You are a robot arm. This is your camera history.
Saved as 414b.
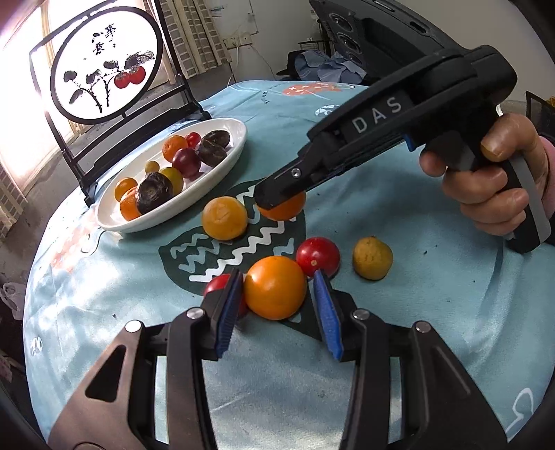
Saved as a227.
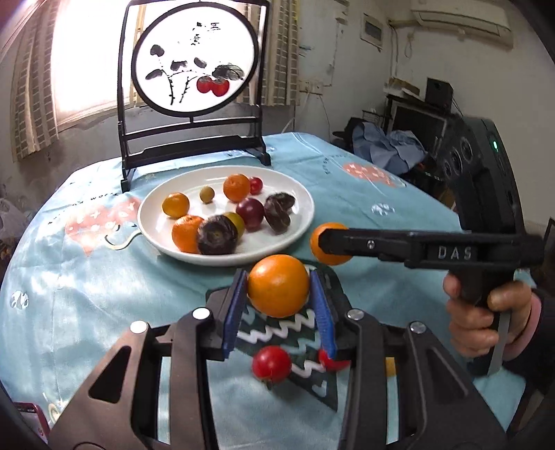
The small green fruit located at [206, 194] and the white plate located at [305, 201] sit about 155 millimetres from each other.
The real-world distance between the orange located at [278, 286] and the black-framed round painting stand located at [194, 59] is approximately 500 millimetres.
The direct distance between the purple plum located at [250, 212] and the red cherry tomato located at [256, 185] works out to 103 millimetres.
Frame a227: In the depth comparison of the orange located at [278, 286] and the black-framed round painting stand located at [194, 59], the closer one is the orange.
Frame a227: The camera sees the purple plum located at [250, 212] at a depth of 267 millimetres.
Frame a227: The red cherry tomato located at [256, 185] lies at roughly 358 millimetres from the camera.
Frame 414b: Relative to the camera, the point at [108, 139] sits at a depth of 759 millimetres.
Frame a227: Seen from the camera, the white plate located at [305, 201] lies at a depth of 316 millimetres.
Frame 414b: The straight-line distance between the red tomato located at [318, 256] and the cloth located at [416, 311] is 76 millimetres.
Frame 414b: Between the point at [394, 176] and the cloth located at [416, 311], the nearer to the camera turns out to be the cloth located at [416, 311].
